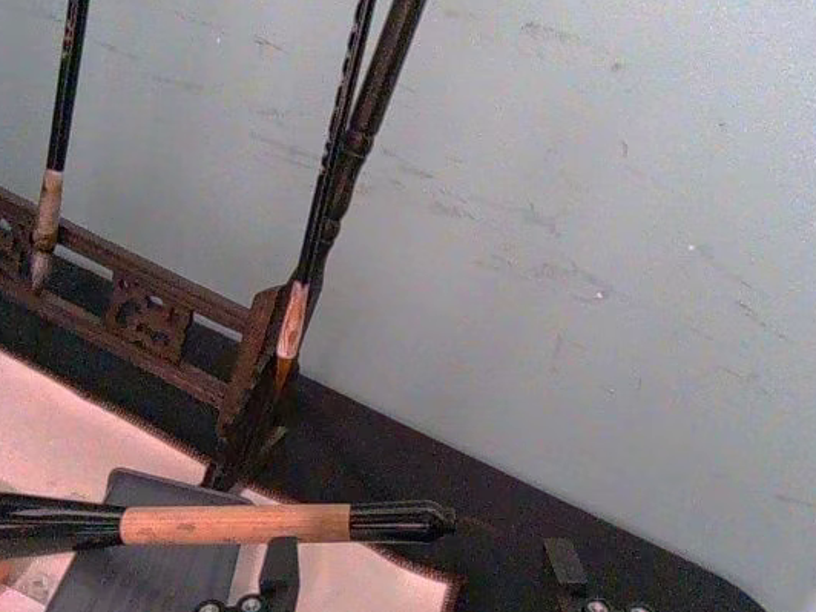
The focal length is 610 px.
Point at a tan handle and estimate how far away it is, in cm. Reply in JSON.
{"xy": [172, 525], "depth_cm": 21.1}
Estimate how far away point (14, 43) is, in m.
0.466
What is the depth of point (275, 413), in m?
0.332
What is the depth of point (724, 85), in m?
0.351
